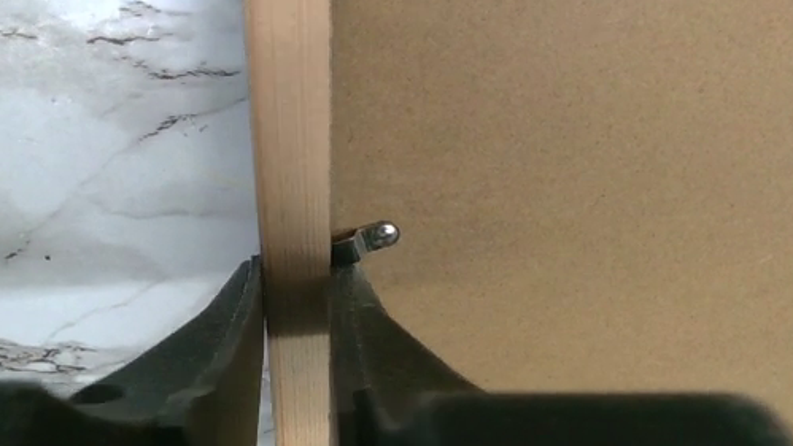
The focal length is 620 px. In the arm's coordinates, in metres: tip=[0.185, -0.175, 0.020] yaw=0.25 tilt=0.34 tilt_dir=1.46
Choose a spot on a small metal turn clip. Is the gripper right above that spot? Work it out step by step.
Small metal turn clip: at (382, 234)
Spot straight below the gripper: (304, 279)
Gap right in the picture ~ 0.018 m
Gap up in the picture ~ 0.012 m
Picture right, in the arm's axes = (cos(yaw), sin(yaw)) = (cos(0.25), sin(0.25)) = (0.969, 0.247)
Picture up, in the arm's axes = (-sin(yaw), cos(yaw)) = (-0.247, 0.969)
Move = gap right * picture right + gap up * picture up = 0.018 * (0.969, 0.247) + 0.012 * (-0.247, 0.969) = (0.014, 0.016) m
Goal = tip + move = (0.185, -0.175) + (0.014, 0.016) = (0.199, -0.159) m
Distance to move = sqrt(0.014**2 + 0.016**2) = 0.021 m
Lined up (within 0.02 m)? 0.021 >= 0.02, so no
